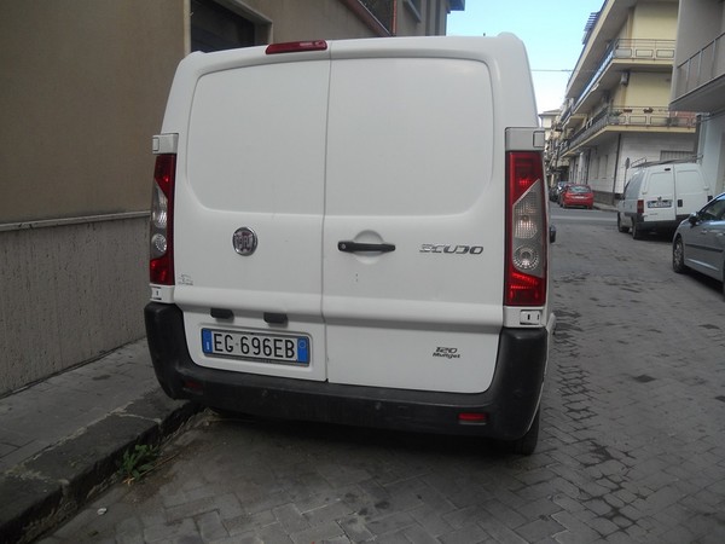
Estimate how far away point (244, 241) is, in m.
2.427
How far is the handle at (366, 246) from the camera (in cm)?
227.0
